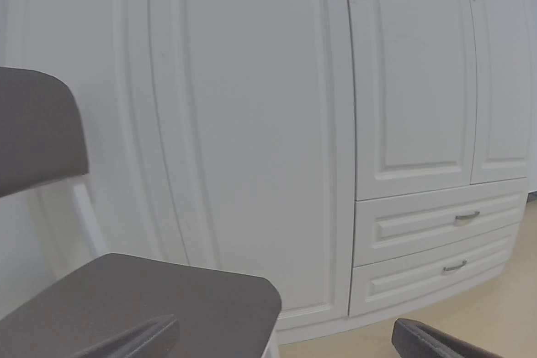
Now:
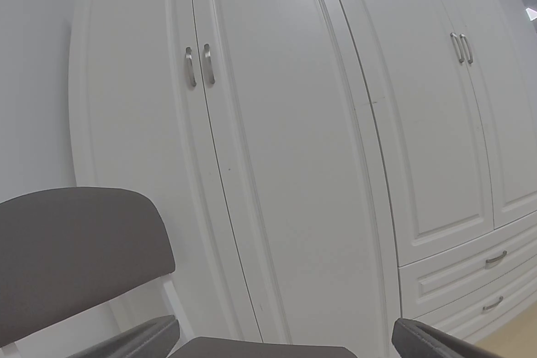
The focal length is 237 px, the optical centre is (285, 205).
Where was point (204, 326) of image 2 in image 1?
[120, 242]
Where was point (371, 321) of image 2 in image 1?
[316, 259]
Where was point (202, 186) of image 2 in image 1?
[130, 74]
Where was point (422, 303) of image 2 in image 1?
[378, 248]
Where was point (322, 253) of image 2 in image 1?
[265, 168]
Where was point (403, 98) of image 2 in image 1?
[390, 7]
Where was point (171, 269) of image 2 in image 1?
[84, 170]
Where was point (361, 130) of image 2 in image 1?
[331, 30]
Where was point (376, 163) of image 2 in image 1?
[345, 71]
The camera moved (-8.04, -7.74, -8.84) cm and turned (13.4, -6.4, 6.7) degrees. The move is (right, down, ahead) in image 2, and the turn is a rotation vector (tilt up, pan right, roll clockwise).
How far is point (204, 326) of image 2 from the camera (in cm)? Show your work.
In image 1: (120, 242)
Lens distortion: too large to triangulate
Estimated depth ~ 55.9 cm
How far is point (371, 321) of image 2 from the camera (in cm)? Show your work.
In image 1: (316, 259)
Lens distortion: too large to triangulate
Estimated depth ~ 60.3 cm
